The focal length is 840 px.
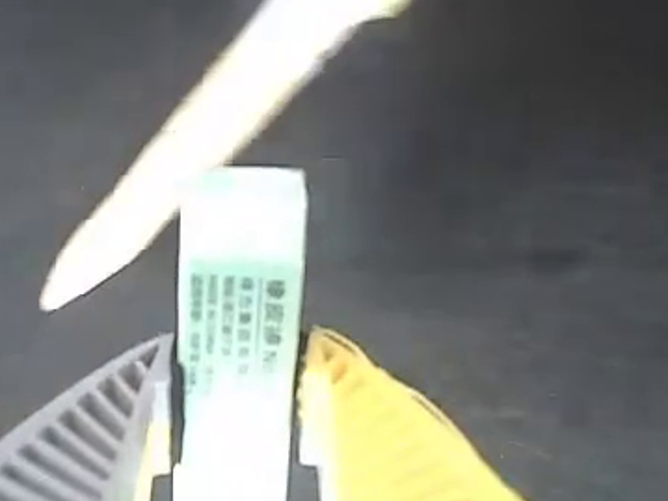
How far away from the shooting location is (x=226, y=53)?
0.176 metres

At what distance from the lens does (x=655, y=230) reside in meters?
0.184

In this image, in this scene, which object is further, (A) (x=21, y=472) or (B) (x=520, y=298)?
(B) (x=520, y=298)

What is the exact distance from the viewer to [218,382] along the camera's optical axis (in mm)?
135

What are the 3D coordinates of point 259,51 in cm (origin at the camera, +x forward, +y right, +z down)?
(17.6, -1.6, -4.2)

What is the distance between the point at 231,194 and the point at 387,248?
0.070 metres

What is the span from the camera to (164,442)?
12.5 cm

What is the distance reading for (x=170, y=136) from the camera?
183mm

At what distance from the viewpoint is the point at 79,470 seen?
0.103 meters

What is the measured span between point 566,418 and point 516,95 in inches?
2.97

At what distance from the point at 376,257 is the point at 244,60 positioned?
0.052 m

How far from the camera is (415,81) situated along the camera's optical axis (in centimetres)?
17.5

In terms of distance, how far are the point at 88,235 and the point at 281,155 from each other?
50 millimetres

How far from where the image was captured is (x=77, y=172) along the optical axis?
18.7cm

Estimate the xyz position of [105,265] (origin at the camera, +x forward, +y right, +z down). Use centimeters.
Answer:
(19.6, -5.4, 0.4)

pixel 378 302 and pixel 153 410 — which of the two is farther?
pixel 378 302
